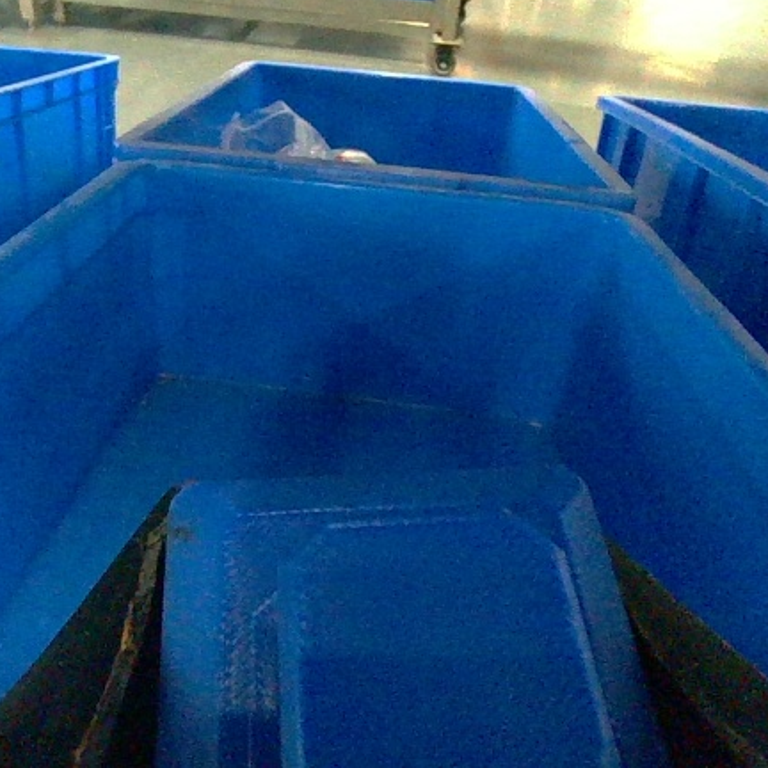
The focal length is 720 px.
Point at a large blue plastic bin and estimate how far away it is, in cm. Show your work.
Pixel: (349, 616)
Endpoints: (164, 616), (624, 616)
Apparent size = 624 - 164 = 460 px
Physical size: about 4.5 cm
Distance from the camera = focal length * physical size / apparent size = 720 * 4.5 / 460 = 7.0 cm
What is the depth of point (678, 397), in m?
0.32
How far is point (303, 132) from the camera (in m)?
0.69
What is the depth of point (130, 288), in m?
0.45
